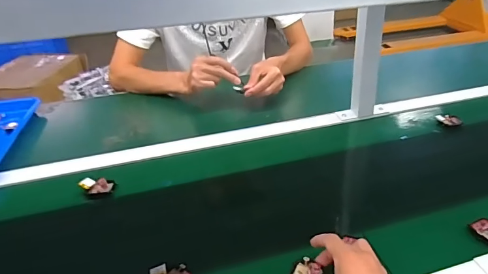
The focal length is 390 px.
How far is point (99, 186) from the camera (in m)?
0.670
